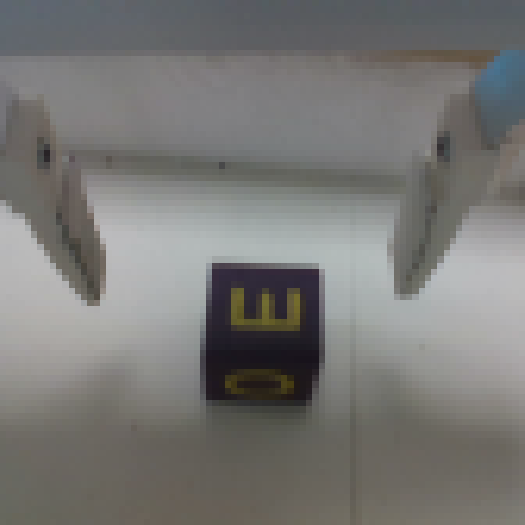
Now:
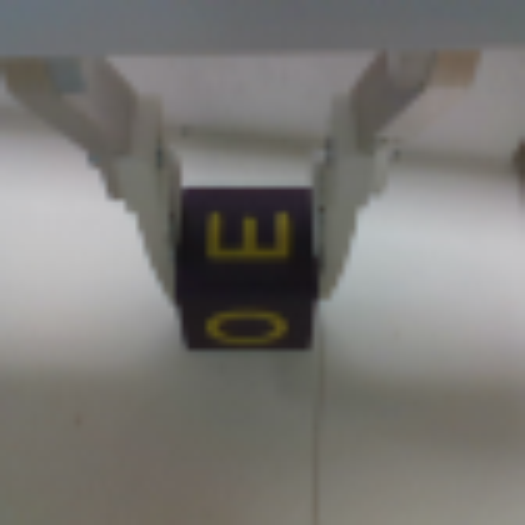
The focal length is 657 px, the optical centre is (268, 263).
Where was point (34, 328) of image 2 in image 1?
[91, 339]
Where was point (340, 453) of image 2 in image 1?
[379, 451]
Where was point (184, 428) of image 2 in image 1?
[233, 430]
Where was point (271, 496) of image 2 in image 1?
[317, 492]
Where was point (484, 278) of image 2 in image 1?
[507, 286]
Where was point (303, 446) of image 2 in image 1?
[344, 446]
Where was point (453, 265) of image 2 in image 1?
[477, 274]
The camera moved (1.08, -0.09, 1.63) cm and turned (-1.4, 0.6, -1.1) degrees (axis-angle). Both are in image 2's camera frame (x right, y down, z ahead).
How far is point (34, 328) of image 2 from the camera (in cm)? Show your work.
In image 1: (91, 339)
Lens distortion: small
Without the rotation = (91, 339) rotated by (1.4, -0.6, 1.1) degrees = (83, 319)
Parallax in x = 83 - 34 = 49 px
Pixels from centre = 83 - 268 = -185 px
Depth = (focal length · move right - pixels from centre · move ahead) / parallax = (657 · 1.08 - (-185) · 1.63) / 49 = (709.56 - (-301.55)) / 49 = 1011.11 / 49 = 20.6 cm
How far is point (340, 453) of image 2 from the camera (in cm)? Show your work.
In image 1: (379, 451)
Lens distortion: small
Without the rotation = (379, 451) rotated by (1.4, -0.6, 1.1) degrees = (368, 435)
Parallax in x = 368 - 340 = 28 px
Pixels from centre = 368 - 268 = 100 px
Depth = (focal length · move right - pixels from centre · move ahead) / parallax = (657 · 1.08 - 100 · 1.63) / 28 = (709.56 - 163) / 28 = 546.56 / 28 = 19.5 cm
